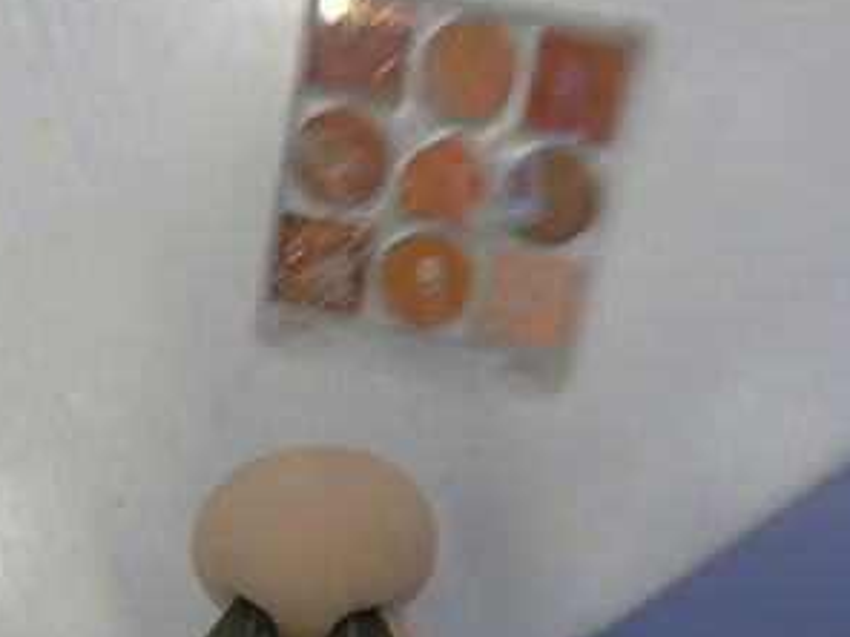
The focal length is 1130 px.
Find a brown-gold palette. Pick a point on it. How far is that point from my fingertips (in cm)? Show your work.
Where the fingertips would meet: pixel (305, 621), depth ~ 14.9 cm
Brown-gold palette: pixel (455, 127), depth ~ 22.1 cm
Ahead = object depth - fingertip depth = 22.1 - 14.9 = 7.2 cm
Right of the fingertips ~ 2.6 cm
Down from the fingertips ~ -8.8 cm
Straight-line distance = sqrt(ahead**2 + right**2 + down**2) = sqrt(7.2**2 + 2.6**2 + (-8.8)**2) = 11.7 cm
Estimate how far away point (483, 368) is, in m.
0.236
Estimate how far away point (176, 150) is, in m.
0.223
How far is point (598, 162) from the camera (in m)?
0.223
